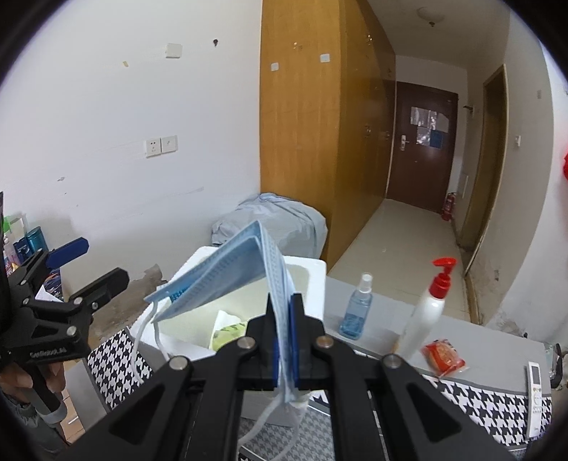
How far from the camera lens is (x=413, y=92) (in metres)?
2.53

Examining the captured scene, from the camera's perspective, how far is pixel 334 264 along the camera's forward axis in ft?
5.95

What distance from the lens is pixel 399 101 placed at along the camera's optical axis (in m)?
2.72

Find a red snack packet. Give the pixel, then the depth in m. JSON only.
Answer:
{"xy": [444, 357], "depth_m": 0.253}

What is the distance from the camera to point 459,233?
2106 mm

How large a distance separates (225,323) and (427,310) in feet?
0.95

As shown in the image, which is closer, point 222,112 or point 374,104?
point 222,112

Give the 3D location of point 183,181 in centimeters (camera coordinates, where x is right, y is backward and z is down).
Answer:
(-54.6, -109.9, -27.4)

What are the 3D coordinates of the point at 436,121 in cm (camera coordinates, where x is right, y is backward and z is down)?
(234.5, -249.9, -173.8)

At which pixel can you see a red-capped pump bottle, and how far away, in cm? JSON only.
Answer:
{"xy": [428, 314], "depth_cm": 22.5}

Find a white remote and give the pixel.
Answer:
(536, 393)

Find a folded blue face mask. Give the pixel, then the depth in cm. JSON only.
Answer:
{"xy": [233, 271], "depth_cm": 13.2}

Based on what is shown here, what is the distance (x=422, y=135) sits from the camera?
272.9 cm

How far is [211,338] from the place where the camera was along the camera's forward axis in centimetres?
28.6

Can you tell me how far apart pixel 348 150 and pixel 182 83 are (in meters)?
1.11

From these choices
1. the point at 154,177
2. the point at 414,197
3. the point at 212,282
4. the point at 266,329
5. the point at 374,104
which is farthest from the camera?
the point at 414,197

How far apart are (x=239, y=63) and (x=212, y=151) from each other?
25.20 inches

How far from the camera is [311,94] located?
45.56 inches

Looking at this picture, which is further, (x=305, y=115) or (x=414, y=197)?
(x=414, y=197)

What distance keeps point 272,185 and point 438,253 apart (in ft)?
6.15

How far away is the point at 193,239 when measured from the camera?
1.26 metres

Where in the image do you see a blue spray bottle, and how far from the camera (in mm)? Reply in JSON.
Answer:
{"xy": [356, 310], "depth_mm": 321}
